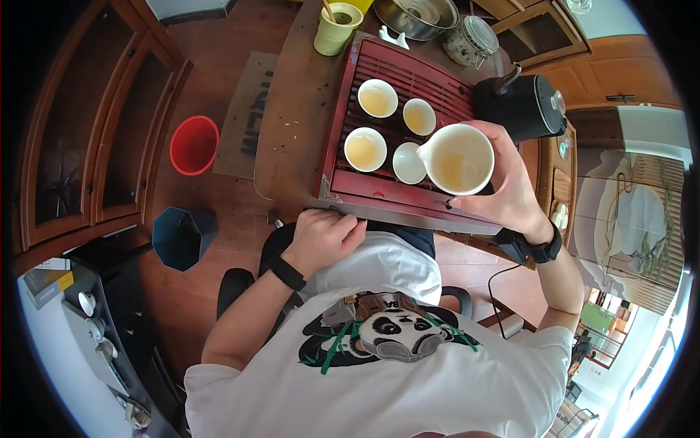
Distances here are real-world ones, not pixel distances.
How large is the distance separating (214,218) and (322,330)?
0.870 metres

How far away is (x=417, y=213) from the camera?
1.137ft

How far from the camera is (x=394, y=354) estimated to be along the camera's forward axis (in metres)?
0.196

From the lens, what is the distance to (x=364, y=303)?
29.7 centimetres

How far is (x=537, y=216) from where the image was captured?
19.4 cm

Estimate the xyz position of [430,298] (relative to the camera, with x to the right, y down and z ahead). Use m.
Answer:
(0.154, 0.161, 0.429)

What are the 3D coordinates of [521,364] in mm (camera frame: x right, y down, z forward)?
(188, 165, 163)

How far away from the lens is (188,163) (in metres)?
0.685

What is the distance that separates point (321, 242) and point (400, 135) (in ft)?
0.628

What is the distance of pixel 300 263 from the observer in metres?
0.308

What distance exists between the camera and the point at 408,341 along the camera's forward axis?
0.212m

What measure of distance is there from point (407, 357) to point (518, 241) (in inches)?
8.31

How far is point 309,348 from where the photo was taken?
0.707 feet

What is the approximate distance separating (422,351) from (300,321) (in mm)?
174

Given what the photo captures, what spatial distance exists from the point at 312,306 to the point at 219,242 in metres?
0.788

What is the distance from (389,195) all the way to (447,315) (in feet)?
0.663

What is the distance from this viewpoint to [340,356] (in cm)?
19.8

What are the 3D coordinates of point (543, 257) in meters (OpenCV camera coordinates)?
(0.239, 0.047, 0.210)
